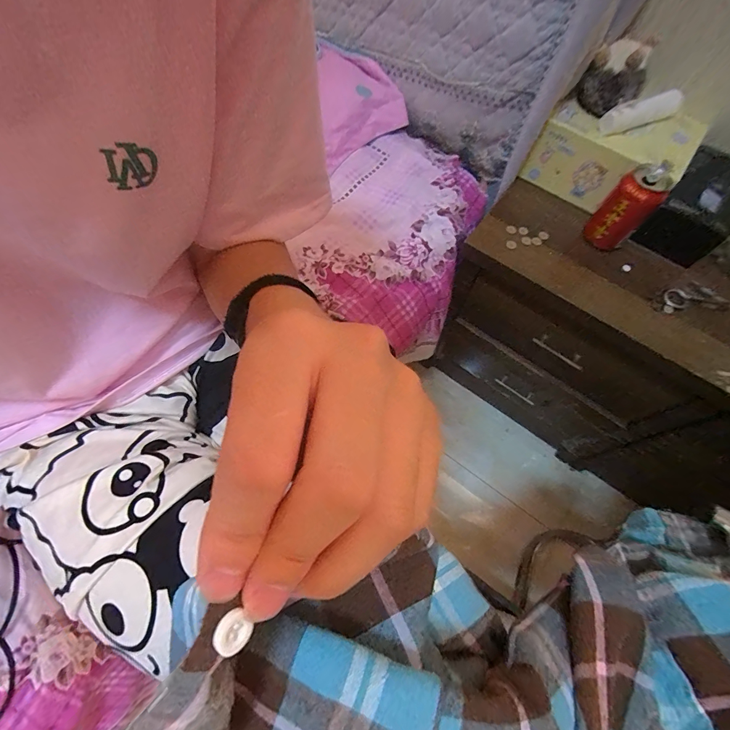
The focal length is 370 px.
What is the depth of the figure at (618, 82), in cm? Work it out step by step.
Edges: (638, 40), (593, 116)
Real span ≈ 11.8 cm
Span in the image = √((638 - 593)² + (116 - 40)²) = 88 px
Distance = focal length × real span / span in the image = 370 × 11.8 / 88 = 49.6 cm
